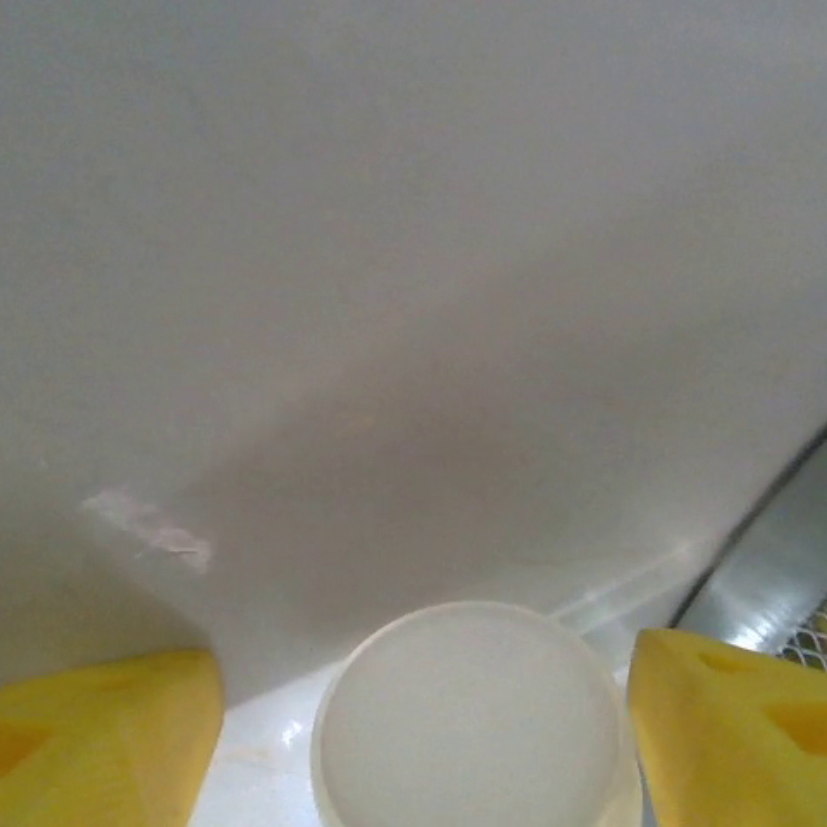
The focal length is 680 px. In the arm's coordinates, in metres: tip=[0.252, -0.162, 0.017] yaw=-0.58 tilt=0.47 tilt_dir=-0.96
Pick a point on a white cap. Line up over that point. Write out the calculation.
White cap: pixel (474, 726)
Where the gripper would land: (415, 664)
Offset right in the image: about 0.000 m
Offset up in the image: about 0.009 m (as if seen from straight overhead; perspective puts the point's pixel below the landing spot)
Image right, in the arm's axes = (cos(yaw), sin(yaw)) = (cos(-0.58), sin(-0.58)) = (0.836, -0.548)
Image up, in the arm's axes = (-sin(yaw), cos(yaw)) = (0.548, 0.836)
Move = offset right * image right + offset up * image up = 0.000 * (0.836, -0.548) + 0.009 * (0.548, 0.836) = (0.005, 0.008) m
Goal = tip + move = (0.252, -0.162) + (0.005, 0.008) = (0.257, -0.154) m
Length of the move = sqrt(0.005^2 + 0.008^2) = 0.009 m
Lined up already (within 0.02 m)? 0.009 < 0.02, so yes
